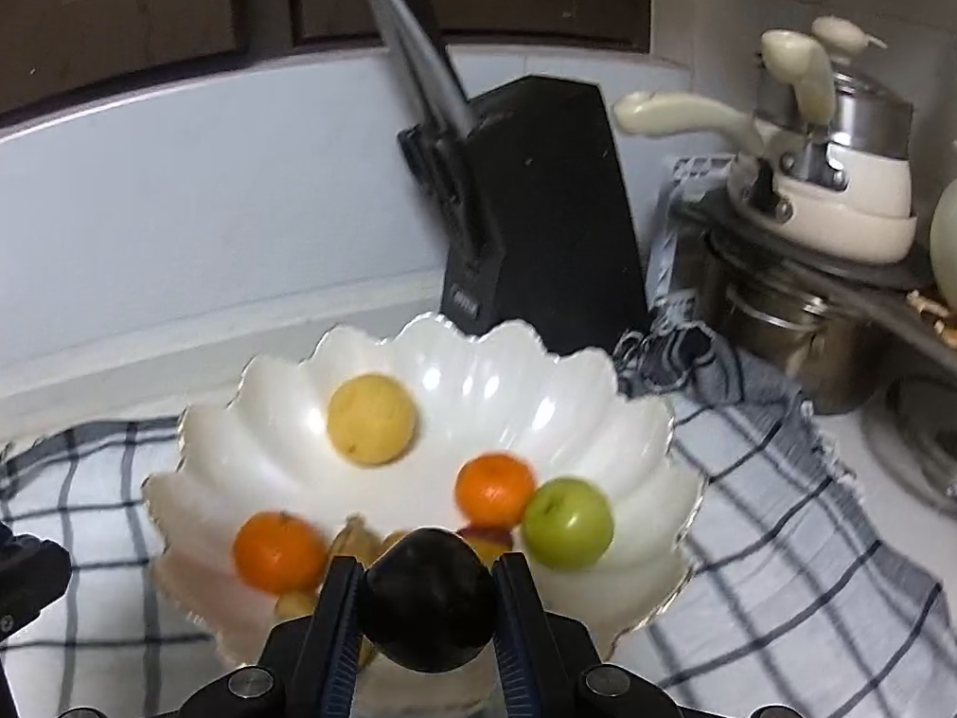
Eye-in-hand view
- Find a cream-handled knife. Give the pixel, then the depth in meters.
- not in view
